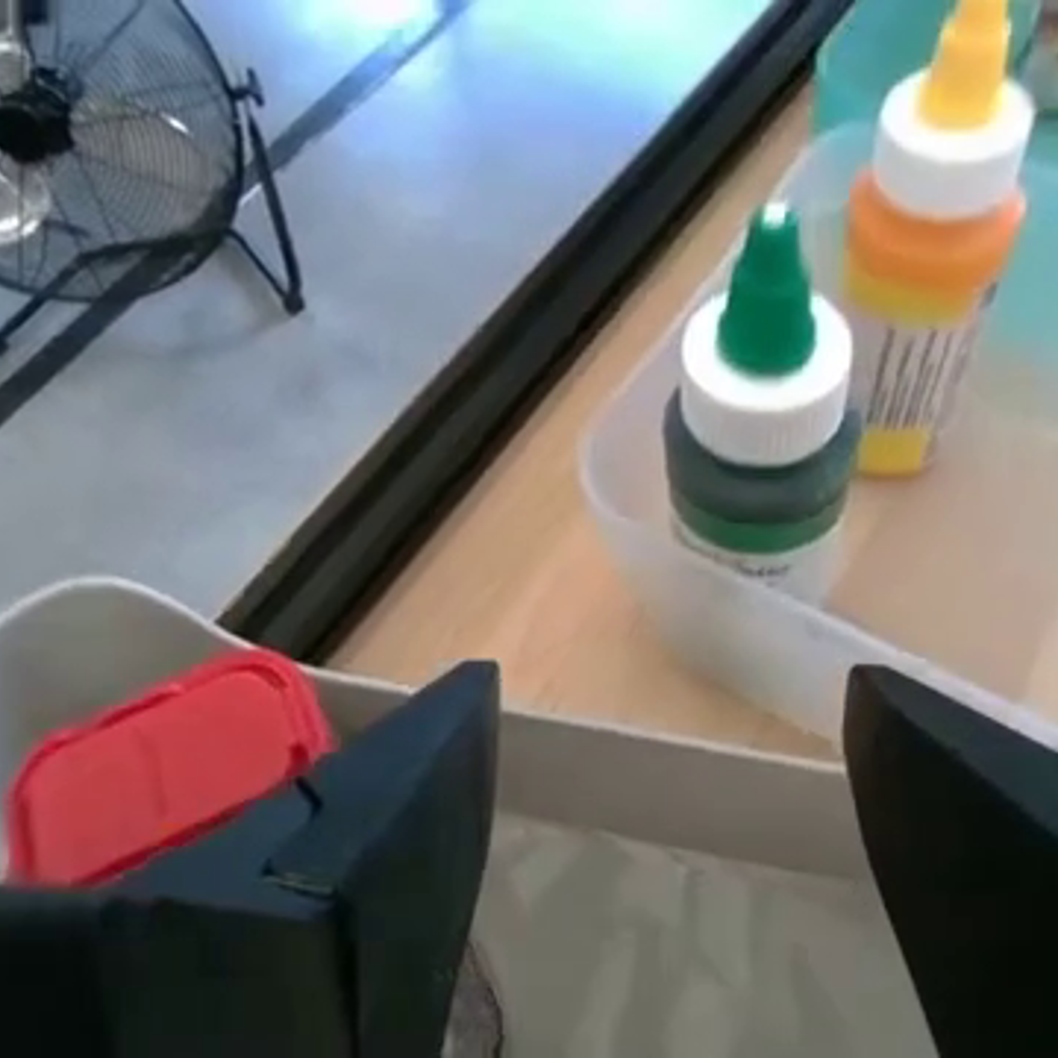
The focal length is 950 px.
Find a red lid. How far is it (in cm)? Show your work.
Position in the image: (139, 777)
Opposite edges: (8, 841), (314, 697)
Apparent size = √((314 − 8)² + (841 − 697)²) = 338 px
True size ≈ 4.6 cm
Depth = focal length × true size ÷ apparent size = 950 × 4.6 ÷ 338 = 12.9 cm
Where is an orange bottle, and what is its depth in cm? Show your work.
Position in the image: (936, 204)
Opposite edges: (849, 206), (1006, 264)
Apparent size = √((1006 − 849)² + (264 − 206)²) = 167 px
True size ≈ 3.3 cm
Depth = focal length × true size ÷ apparent size = 950 × 3.3 ÷ 167 = 18.8 cm
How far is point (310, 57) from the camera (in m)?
1.914
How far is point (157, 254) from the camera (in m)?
1.466
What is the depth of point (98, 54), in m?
1.267
